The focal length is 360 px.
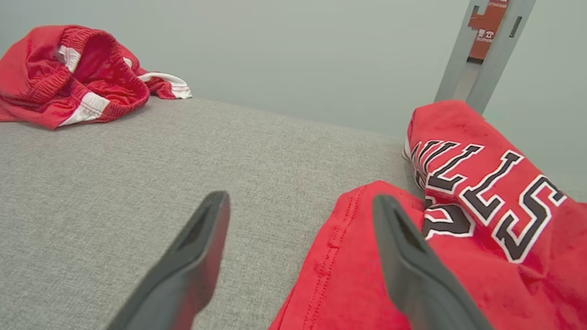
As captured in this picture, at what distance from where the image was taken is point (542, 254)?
198mm

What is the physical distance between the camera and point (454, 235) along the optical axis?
223 millimetres

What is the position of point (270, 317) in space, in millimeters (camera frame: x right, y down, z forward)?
(-13, 88, 199)

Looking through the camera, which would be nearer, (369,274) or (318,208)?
(369,274)

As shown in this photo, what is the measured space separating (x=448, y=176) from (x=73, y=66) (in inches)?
14.60

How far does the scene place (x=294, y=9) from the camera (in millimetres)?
658

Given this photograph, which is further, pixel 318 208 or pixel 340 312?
pixel 318 208

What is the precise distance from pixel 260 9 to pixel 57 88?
1.356ft

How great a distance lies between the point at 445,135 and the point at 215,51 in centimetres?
53.8

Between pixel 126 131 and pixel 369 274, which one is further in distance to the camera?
pixel 126 131

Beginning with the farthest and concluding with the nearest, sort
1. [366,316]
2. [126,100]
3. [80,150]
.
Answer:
[126,100]
[80,150]
[366,316]

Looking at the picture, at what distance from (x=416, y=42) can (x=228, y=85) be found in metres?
0.372

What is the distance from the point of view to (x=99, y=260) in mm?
217

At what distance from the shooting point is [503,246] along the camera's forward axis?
0.212 meters

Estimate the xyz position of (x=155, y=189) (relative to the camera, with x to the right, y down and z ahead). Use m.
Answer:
(-0.109, 0.020, 0.279)

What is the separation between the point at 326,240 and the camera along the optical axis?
23.4cm

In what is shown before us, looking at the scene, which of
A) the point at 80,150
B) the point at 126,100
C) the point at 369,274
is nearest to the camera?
the point at 369,274

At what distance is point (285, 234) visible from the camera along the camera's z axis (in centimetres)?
25.5

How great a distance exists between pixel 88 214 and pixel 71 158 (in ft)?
0.276

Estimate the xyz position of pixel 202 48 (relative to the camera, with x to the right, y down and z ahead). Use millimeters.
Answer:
(-180, -231, 717)

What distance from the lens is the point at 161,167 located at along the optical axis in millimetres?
306

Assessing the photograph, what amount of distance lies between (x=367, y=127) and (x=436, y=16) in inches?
9.32

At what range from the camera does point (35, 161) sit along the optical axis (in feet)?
0.980
